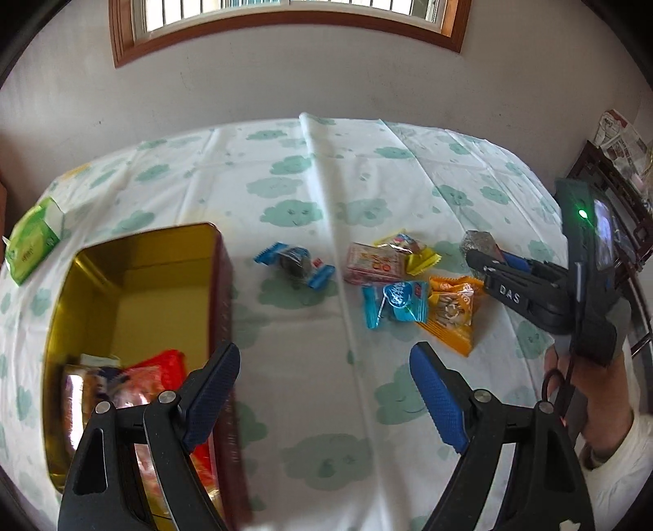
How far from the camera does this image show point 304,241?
0.814ft

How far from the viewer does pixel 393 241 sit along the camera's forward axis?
23.3 centimetres

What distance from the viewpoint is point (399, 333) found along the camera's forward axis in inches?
7.89

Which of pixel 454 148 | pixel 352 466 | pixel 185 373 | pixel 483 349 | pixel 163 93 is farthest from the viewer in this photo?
pixel 163 93

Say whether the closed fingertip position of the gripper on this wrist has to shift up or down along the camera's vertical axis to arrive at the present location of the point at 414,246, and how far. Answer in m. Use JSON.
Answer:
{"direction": "up", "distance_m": 0.064}

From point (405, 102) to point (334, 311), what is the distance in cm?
118.1

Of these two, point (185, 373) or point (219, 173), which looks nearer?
point (185, 373)

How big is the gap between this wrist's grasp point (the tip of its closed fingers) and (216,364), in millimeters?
60

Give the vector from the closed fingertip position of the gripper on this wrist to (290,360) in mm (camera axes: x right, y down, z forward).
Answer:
(-26, 28, 53)

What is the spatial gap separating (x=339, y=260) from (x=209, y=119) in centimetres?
110.0

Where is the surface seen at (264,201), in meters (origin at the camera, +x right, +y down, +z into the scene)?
(-0.071, -0.089, 0.278)

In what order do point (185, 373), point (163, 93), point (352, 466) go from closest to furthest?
1. point (352, 466)
2. point (185, 373)
3. point (163, 93)

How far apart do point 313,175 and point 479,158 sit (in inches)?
14.60

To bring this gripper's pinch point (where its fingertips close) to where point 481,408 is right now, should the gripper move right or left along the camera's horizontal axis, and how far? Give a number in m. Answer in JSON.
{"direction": "right", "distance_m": 0.051}

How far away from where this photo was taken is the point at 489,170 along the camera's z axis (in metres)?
0.39

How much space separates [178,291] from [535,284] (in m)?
0.29

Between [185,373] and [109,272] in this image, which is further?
[109,272]

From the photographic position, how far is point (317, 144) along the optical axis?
343 millimetres

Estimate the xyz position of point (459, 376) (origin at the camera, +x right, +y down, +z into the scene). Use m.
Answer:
(0.051, 0.038, 0.080)

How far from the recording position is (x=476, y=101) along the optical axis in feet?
2.92

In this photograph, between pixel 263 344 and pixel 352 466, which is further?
pixel 263 344

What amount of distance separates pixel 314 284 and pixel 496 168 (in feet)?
1.57

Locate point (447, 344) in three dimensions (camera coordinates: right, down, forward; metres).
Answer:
(0.106, 0.057, 0.193)

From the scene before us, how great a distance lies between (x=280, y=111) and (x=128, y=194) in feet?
2.93

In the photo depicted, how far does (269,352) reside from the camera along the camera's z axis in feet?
0.61

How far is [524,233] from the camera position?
0.29 metres

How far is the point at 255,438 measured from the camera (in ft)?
0.49
